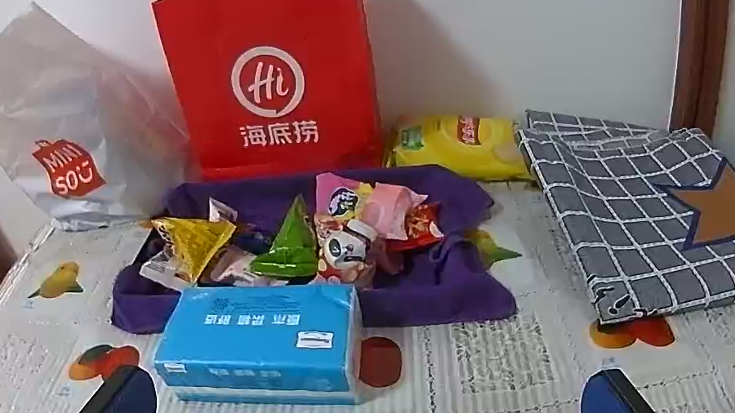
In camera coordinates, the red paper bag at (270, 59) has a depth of 51.3 centimeters.
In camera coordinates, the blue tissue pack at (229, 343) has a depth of 35.9 centimeters.
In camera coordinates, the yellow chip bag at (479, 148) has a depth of 59.3 centimeters.
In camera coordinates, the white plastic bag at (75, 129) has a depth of 50.7 centimeters.
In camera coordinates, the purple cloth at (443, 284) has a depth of 41.6 centimeters.
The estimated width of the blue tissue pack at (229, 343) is 9.2 centimeters.
